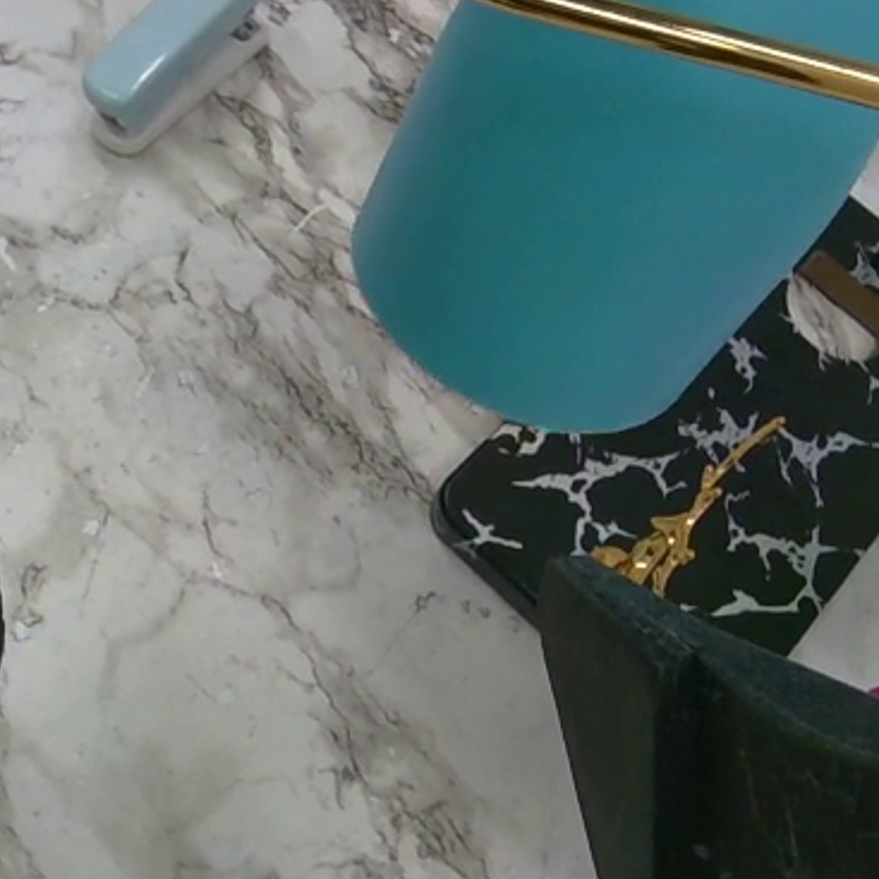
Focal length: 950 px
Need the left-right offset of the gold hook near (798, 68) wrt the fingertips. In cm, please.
6.3 centimeters right.
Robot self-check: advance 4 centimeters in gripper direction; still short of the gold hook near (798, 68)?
Nope.
